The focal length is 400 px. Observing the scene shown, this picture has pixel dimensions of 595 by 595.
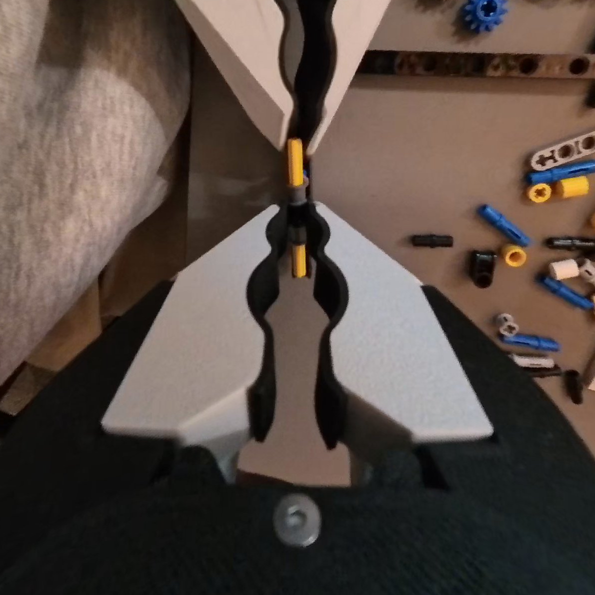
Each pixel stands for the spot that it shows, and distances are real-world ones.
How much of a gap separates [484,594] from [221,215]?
0.16 meters

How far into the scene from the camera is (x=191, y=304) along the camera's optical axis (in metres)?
0.09

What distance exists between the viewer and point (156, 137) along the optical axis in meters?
0.14

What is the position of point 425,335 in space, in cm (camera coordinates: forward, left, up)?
(8.2, -2.6, -0.7)

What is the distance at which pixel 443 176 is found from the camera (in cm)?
15.7

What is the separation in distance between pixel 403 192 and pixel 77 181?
12.0 cm

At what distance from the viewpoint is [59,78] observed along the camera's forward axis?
110mm

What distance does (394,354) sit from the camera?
79 mm

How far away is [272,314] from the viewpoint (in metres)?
0.20

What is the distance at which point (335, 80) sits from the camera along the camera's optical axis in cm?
10.7

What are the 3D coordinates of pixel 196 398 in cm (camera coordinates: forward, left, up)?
(7.2, 1.7, -1.6)

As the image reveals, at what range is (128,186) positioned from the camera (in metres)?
0.13

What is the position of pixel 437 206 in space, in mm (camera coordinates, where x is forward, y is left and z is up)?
(163, -58, 39)

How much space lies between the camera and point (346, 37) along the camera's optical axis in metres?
0.10
